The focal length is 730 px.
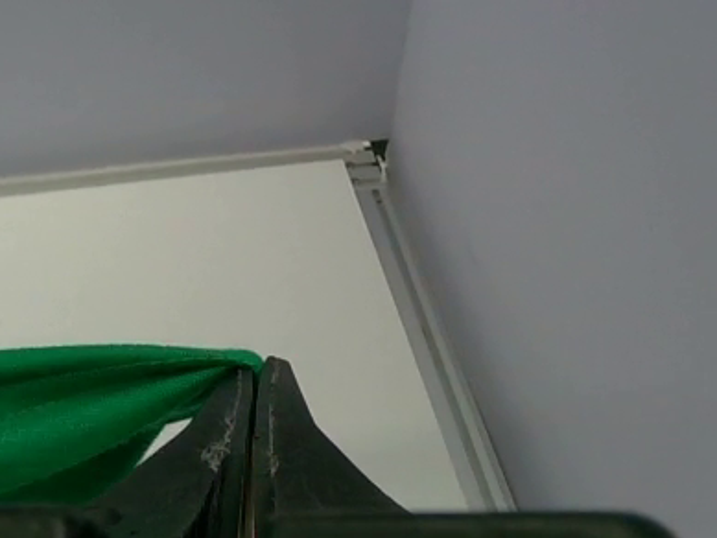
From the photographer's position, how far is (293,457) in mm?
93

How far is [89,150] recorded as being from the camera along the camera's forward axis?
833mm

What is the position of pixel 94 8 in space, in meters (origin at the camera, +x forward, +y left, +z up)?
(0.703, 0.262, 0.259)

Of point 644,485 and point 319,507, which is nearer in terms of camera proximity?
point 319,507

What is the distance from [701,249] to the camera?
1.457 ft

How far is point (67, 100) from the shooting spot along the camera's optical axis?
30.50 inches

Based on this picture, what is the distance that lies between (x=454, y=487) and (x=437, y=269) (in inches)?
10.22

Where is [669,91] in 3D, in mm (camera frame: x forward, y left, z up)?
(449, -183, 105)

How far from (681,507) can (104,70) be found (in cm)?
66.4

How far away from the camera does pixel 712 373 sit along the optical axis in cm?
44.8

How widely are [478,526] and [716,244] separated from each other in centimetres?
44.5

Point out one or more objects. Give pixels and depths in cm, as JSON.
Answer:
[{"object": "raised edge strip", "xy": [434, 332], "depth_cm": 78.6}]

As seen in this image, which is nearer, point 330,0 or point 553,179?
point 553,179

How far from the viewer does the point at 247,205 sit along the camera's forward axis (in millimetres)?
842

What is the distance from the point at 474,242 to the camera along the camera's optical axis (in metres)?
0.733

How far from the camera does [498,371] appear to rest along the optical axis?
0.722 meters

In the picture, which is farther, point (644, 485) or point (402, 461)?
point (402, 461)

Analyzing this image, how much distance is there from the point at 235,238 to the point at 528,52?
373 mm
